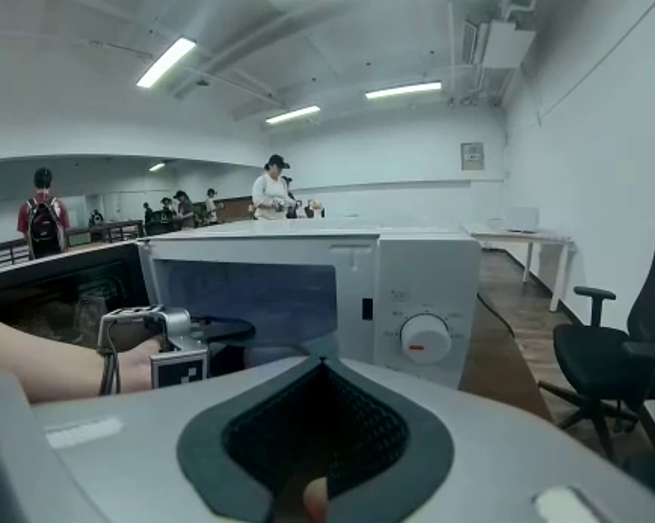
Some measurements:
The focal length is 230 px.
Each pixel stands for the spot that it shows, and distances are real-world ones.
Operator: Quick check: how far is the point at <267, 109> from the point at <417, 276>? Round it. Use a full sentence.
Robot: The point at <267, 109> and the point at <417, 276> are 5.3 meters apart.
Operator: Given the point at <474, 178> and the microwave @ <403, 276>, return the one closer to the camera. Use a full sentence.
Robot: Weighing the point at <474, 178> against the microwave @ <403, 276> for camera distance, the nearer is the microwave @ <403, 276>.
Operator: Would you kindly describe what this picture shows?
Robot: A close-up view from a gripper shows a white microwave with its door open and an arm wearing a wrist-mounted device beside it, in a large white room with several people in the background and a black office chair on the right.
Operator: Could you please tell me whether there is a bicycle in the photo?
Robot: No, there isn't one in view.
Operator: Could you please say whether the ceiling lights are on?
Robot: Yes, they are lit.
